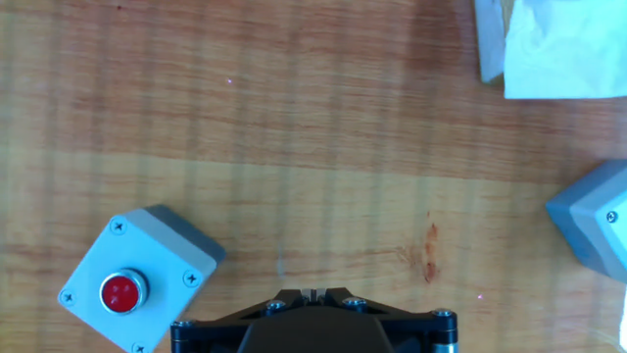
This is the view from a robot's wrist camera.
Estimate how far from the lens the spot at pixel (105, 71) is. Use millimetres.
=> 377
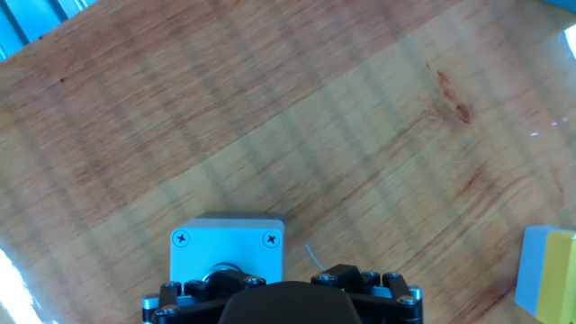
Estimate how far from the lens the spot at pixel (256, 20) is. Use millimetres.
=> 351
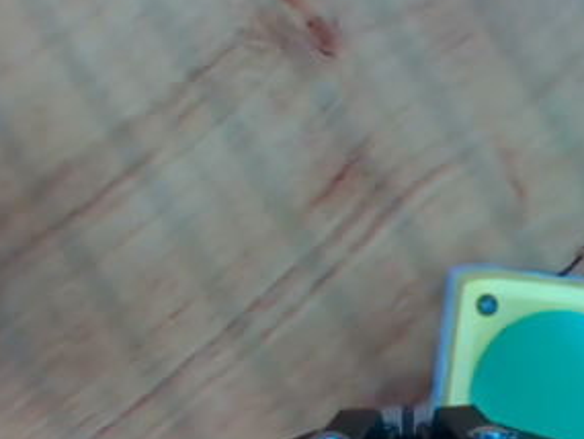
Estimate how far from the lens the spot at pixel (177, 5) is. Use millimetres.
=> 392
